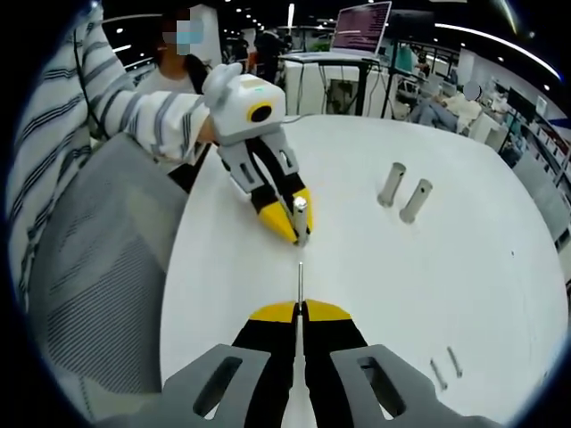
* **range to the spot at pixel 318,128:** 39.6 cm
* **deeper object, the spot at pixel 294,150 vs the spot at pixel 352,218:** the spot at pixel 294,150
* **the spot at pixel 325,203 distance from viewpoint:** 25.3 cm
* **the spot at pixel 358,142 or the spot at pixel 441,111 nearer camera:** the spot at pixel 358,142
* **true distance the spot at pixel 235,201 to the spot at pixel 318,128:** 26.7 cm
* **direct distance the spot at pixel 352,218–the spot at pixel 325,203:** 4.3 cm
* **Distance (the spot at pixel 358,142, the spot at pixel 294,150):** 13.9 cm
* **depth at the spot at pixel 235,201:** 25.8 cm
